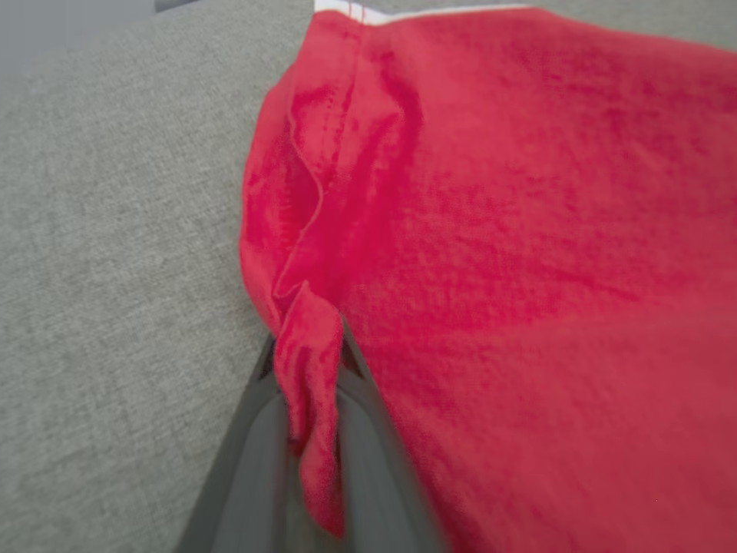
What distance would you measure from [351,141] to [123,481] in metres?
0.102

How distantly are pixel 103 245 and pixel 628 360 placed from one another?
0.136 m

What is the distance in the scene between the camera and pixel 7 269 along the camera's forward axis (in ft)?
0.293

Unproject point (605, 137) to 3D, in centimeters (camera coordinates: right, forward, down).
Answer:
(7.0, 12.1, -4.1)

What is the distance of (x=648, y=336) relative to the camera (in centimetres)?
9.5

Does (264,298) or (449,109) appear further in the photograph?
(449,109)

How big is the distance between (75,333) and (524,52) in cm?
15.6

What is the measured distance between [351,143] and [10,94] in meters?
0.137

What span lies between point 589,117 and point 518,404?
0.303ft

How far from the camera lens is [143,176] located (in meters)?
0.109

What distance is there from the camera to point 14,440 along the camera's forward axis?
0.233 feet

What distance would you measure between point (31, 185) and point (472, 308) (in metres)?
0.135

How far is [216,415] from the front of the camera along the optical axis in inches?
3.13

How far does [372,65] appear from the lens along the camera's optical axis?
0.126 meters

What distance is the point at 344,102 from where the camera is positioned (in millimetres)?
115

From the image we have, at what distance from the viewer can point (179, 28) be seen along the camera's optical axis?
15.2 centimetres

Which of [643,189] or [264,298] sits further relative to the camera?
[643,189]

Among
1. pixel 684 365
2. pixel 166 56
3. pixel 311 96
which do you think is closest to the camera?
pixel 684 365

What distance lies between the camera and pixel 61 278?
0.295 ft

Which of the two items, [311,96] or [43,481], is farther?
[311,96]

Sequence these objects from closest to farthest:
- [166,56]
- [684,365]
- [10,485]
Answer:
[10,485], [684,365], [166,56]

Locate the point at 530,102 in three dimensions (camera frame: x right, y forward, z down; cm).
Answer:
(5.0, 12.4, -5.4)

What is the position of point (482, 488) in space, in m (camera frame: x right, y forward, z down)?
(0.023, 0.077, 0.043)
